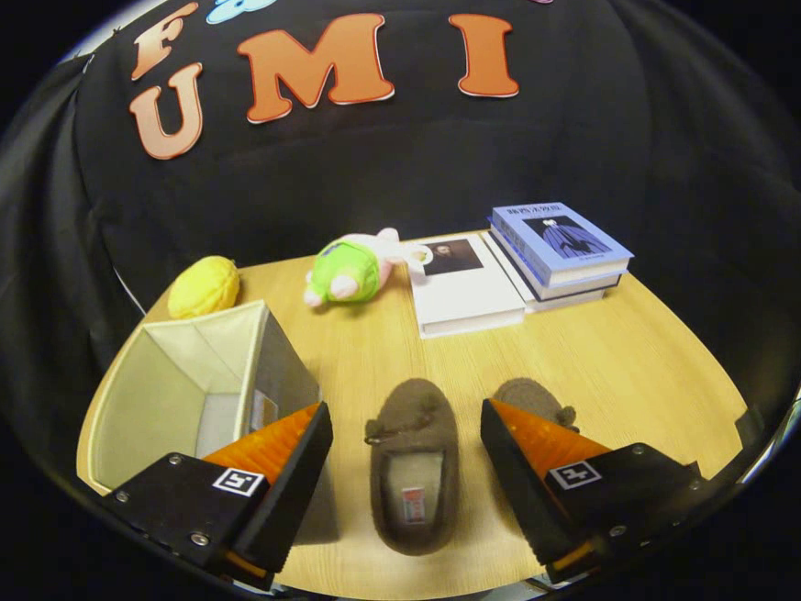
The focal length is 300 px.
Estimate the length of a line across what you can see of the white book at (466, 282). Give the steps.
Actual span ~ 16.2 cm
Edge pixels: (412, 291), (506, 276)
Span in the image = sqrt((506 - 412)**2 + (291 - 276)**2) = 95 px
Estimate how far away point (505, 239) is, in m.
0.557
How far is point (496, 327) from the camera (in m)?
0.439
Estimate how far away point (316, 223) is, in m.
0.753
